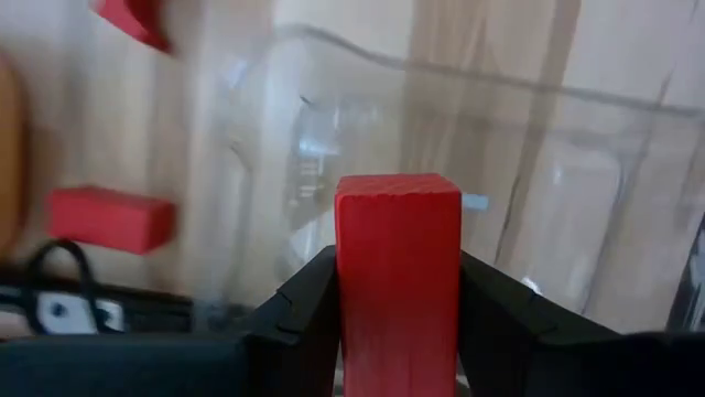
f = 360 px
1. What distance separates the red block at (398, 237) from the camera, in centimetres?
Somewhere near 8.1 centimetres.
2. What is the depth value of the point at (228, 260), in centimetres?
Estimated at 25.5 centimetres.
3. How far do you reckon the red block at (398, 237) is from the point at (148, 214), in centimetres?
~19.3 centimetres
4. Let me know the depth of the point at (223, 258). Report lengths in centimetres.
The camera is 25.4 centimetres from the point at (223, 258).
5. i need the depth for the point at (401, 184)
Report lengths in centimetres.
I'd estimate 9.1 centimetres.
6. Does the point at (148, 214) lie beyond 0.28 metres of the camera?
no
